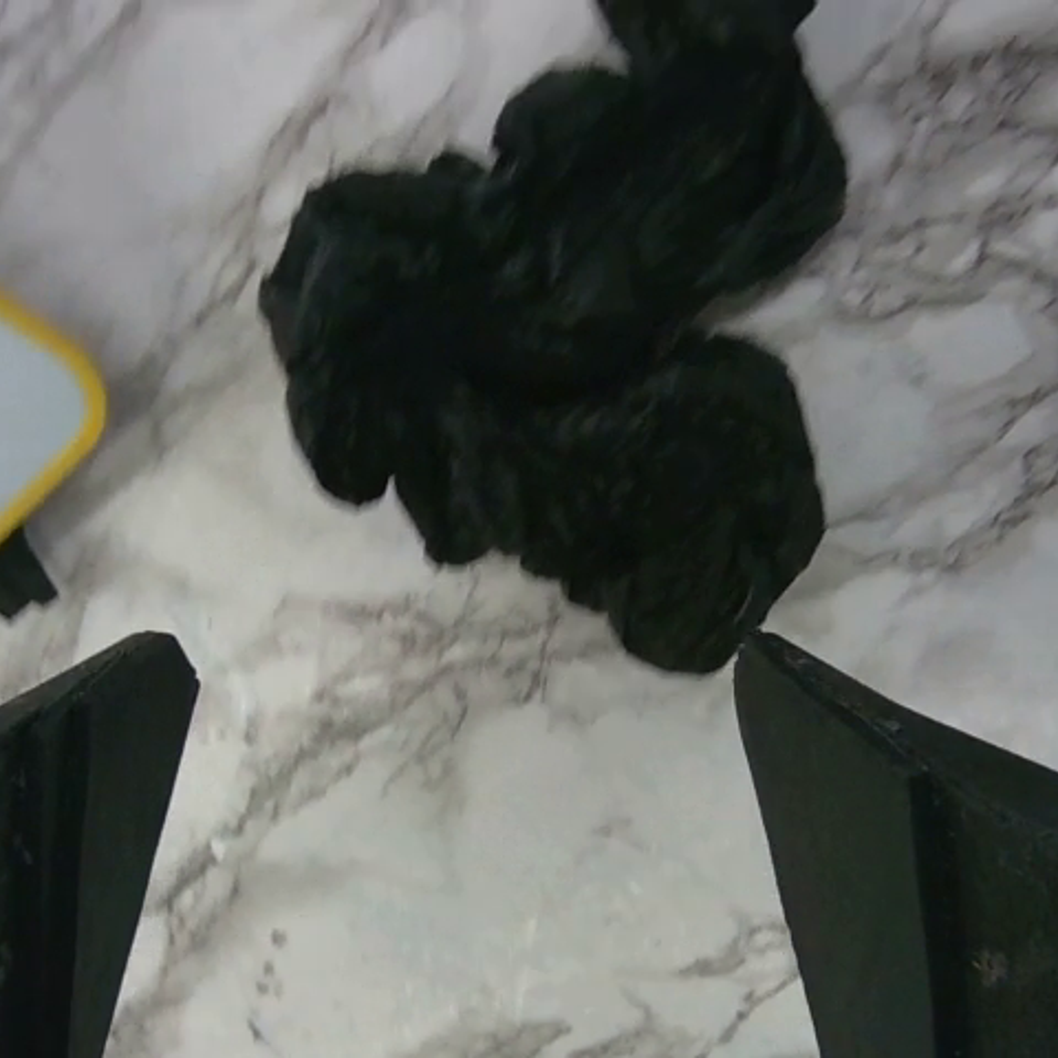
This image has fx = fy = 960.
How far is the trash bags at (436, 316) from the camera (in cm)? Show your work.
Physical size ≈ 11.8 cm
Endpoints: (262, 305), (734, 336)
Apparent size = √((734 − 262)² + (336 − 305)²) = 473 px
Distance = focal length × physical size / apparent size = 960 × 11.8 / 473 = 23.9 cm
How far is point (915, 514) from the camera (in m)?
0.275
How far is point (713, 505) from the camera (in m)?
0.221
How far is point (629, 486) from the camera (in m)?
0.235
